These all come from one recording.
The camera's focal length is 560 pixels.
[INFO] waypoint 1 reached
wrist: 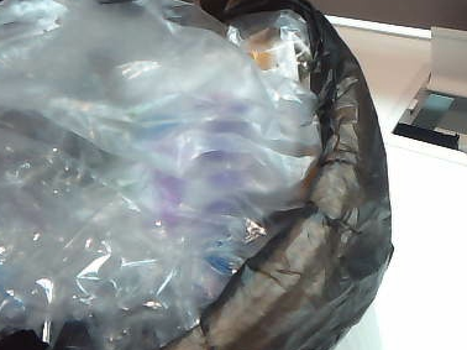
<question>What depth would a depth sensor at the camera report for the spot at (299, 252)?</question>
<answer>~0.184 metres</answer>
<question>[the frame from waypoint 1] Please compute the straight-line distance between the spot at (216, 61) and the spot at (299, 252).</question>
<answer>~0.071 metres</answer>
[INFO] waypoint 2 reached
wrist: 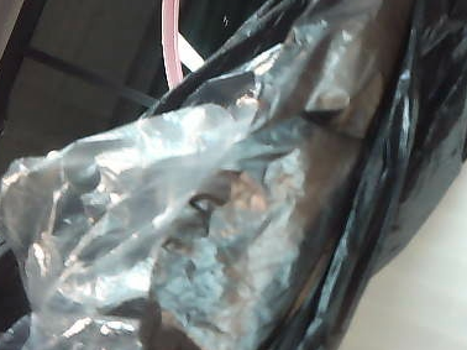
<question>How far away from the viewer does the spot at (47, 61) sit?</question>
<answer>~3.266 metres</answer>
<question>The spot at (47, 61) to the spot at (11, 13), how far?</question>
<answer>~0.428 metres</answer>
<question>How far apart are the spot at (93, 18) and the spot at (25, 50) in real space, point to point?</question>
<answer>~0.428 metres</answer>
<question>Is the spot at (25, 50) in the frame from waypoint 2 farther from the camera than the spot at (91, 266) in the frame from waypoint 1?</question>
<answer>Yep</answer>
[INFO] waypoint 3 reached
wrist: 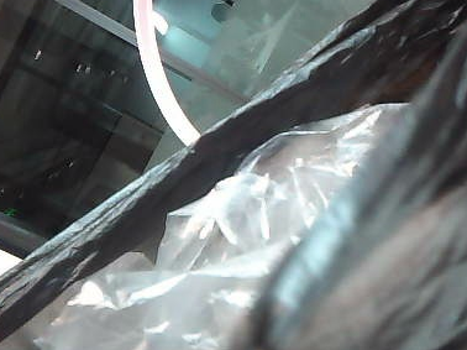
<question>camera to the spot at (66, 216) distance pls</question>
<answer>~3.237 metres</answer>
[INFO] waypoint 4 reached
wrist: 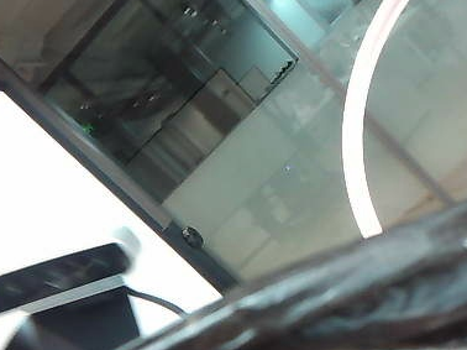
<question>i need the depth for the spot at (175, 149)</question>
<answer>~3.205 metres</answer>
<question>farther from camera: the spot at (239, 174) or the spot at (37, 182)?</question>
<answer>The spot at (239, 174)</answer>
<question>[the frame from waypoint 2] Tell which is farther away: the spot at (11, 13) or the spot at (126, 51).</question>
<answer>The spot at (126, 51)</answer>
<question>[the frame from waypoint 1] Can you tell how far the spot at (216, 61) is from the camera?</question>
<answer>~0.194 metres</answer>
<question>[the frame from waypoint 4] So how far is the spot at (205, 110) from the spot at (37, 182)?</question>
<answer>~2.080 metres</answer>
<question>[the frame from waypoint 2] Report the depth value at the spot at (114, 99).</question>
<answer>~3.217 metres</answer>
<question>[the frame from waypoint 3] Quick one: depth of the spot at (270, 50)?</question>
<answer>~2.870 metres</answer>
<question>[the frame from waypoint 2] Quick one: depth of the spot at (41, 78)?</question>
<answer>~3.234 metres</answer>
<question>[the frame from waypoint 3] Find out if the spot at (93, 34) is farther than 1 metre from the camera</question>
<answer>Yep</answer>
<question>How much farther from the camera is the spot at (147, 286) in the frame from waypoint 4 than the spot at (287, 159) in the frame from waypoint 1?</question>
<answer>0.914 metres</answer>
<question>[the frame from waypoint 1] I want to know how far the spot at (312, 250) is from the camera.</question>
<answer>~0.185 metres</answer>
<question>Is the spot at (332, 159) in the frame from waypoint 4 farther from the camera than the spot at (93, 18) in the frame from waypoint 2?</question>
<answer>Nope</answer>
